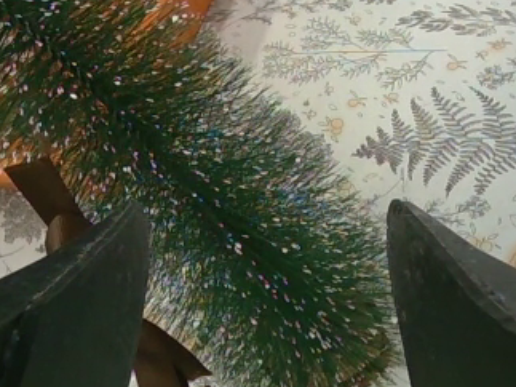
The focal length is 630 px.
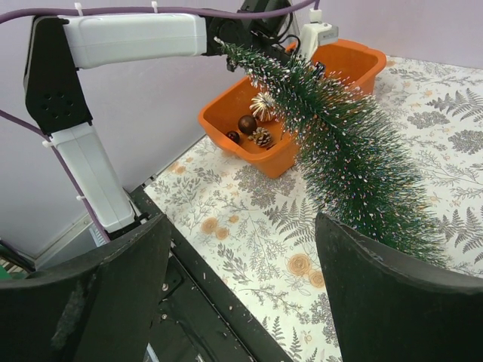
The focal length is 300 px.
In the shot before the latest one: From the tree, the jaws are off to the right as seen in the photo.
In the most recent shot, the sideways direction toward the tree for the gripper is right.
